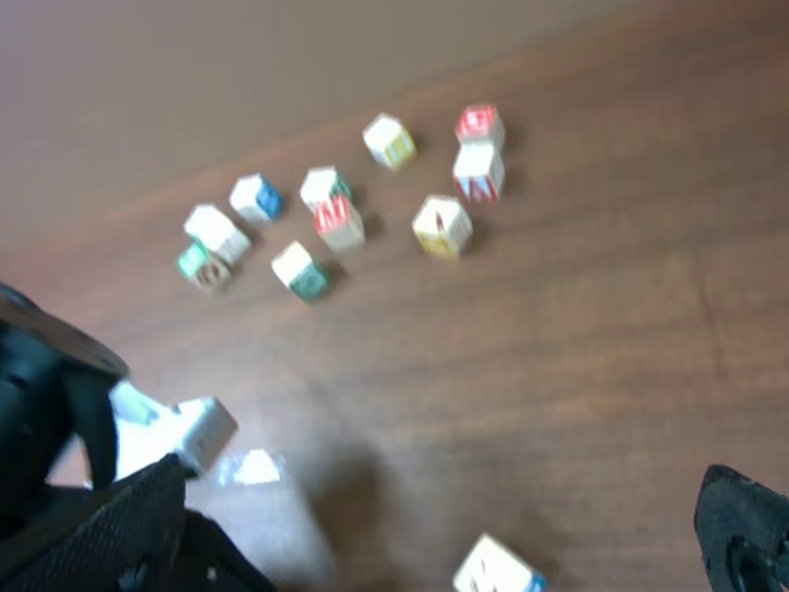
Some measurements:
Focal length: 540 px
Prompt: Scanning the image from right to left, is the pale cube at (442, 221) passed before the green-faced cube at (304, 277)?
Response: yes

Prompt: A robot computes the horizontal offset from the pale cube at (442, 221) to the green-faced cube at (304, 277) in image pixels, with x increasing rightward. Is that offset positive or negative?
Response: negative

